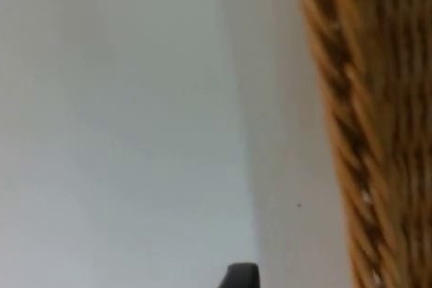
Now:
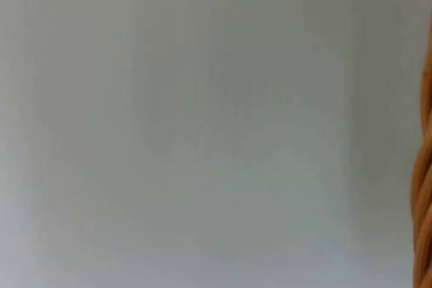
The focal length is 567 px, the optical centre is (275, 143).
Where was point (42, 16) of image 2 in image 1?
out of view
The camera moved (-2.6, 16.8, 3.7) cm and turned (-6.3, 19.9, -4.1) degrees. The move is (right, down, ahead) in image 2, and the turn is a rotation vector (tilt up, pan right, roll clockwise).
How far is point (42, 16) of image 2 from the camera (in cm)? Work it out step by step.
Same point in image 1: out of view, so can't triangulate
Estimated depth ≈ 19.5 cm
